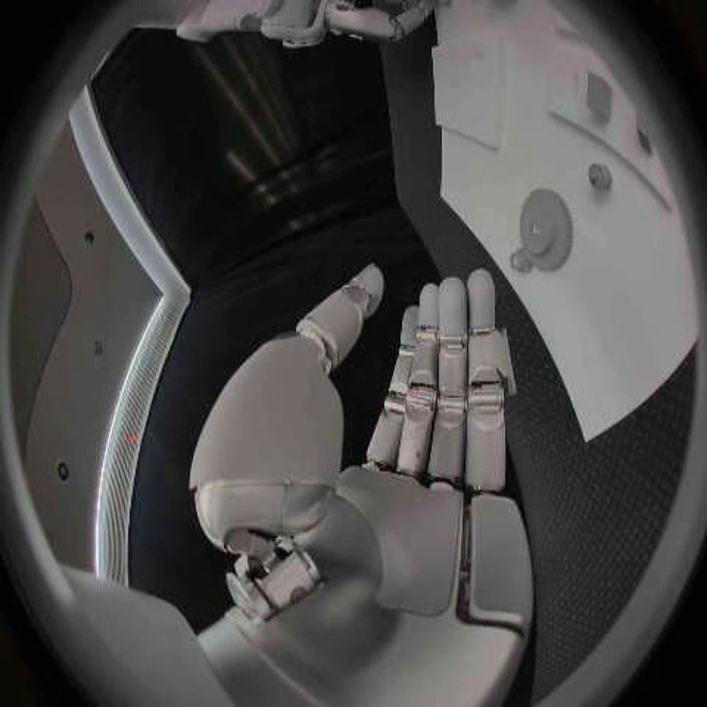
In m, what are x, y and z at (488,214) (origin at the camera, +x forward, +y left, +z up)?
(0.210, -0.174, 0.149)

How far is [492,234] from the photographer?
214 millimetres

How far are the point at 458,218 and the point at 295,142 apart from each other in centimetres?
122.6

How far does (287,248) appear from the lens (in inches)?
61.67

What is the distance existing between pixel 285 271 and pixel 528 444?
159.1cm

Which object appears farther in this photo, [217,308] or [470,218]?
[217,308]

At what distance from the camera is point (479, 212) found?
9.03 inches

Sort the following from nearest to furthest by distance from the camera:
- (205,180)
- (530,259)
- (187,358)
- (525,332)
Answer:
(530,259) < (525,332) < (205,180) < (187,358)

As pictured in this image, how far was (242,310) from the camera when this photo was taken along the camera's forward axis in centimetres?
140.8

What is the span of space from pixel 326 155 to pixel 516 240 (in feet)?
4.528

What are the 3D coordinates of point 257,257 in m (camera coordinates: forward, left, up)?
(1.631, 0.909, 0.712)

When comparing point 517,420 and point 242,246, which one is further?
point 242,246

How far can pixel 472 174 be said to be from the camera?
21.4cm

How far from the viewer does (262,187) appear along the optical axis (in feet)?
3.900

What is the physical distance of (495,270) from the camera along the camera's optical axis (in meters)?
0.235

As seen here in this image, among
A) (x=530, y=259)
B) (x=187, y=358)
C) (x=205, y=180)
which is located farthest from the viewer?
(x=187, y=358)

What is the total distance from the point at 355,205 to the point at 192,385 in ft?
5.451

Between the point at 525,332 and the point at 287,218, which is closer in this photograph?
the point at 525,332

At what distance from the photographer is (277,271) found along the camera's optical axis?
4.838 ft

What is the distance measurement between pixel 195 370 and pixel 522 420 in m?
1.840

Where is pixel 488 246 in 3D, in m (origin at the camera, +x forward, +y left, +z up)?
(0.233, -0.183, 0.121)

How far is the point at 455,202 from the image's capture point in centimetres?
28.7

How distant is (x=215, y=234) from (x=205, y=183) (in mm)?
400
